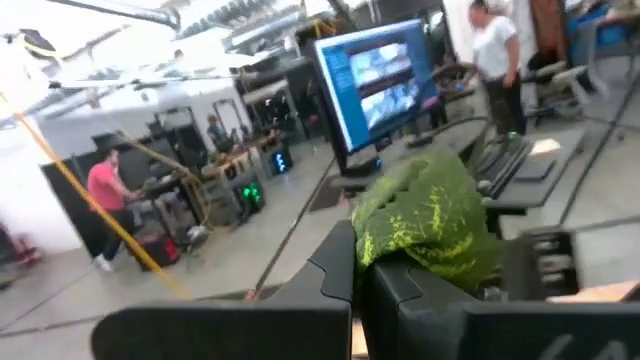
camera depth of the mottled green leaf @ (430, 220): 0.08 m
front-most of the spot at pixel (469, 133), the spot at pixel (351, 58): The spot at pixel (351, 58)
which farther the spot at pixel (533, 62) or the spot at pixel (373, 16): The spot at pixel (373, 16)
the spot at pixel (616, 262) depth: 1.79 m
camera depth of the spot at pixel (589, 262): 1.84 m
